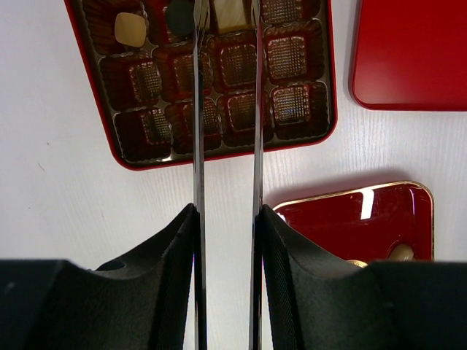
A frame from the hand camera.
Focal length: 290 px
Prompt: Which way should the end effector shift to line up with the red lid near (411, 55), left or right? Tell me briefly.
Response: The red lid near (411, 55) lies to the gripper's right.

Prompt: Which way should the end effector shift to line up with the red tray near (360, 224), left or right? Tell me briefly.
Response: The red tray near (360, 224) lies to the gripper's right.

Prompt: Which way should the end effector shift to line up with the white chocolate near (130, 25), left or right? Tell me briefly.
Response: The white chocolate near (130, 25) lies to the gripper's left.

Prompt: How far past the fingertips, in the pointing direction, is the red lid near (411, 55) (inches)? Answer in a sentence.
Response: The approach-axis offset between the TCP and the red lid near (411, 55) is 6.1 in.

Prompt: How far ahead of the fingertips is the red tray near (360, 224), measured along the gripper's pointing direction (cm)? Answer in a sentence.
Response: Depth-wise, along the approach, the red tray near (360, 224) lies in front of the fingers by 7.2 cm.

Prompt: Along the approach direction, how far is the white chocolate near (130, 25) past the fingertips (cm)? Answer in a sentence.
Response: The white chocolate near (130, 25) lies ahead of the gripper tips, along the gripper axis, by 16.7 cm.

